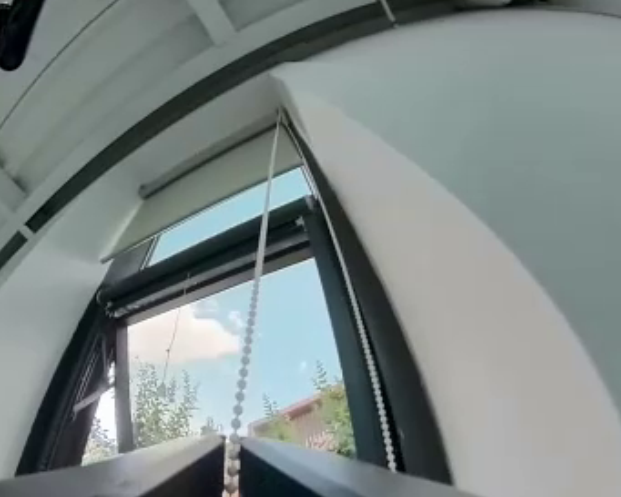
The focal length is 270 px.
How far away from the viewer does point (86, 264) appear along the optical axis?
0.679 metres

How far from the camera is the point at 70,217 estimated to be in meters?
0.678

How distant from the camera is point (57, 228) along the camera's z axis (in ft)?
2.012

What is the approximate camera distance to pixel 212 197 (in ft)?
2.670

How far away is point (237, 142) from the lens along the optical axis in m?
1.107

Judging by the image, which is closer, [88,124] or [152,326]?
[152,326]

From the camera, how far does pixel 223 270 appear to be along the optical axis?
638 mm

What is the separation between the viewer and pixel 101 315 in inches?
24.62

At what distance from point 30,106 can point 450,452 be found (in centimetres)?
205.3

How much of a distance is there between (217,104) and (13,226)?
151.5cm

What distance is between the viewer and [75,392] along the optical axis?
1.447 ft

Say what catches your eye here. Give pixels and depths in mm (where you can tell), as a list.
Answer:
- window (188, 375)
- pale roller blind (201, 192): 883 mm
- bead chain (254, 301)

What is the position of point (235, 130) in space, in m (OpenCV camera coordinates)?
(-0.289, -0.504, 1.117)

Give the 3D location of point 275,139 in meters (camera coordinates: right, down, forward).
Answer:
(-0.109, -0.386, 0.968)

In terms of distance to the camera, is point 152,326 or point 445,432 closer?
point 445,432

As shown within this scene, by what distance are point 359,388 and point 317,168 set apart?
53.2cm

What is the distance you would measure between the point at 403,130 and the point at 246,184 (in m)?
0.675

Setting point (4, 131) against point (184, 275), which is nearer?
point (184, 275)
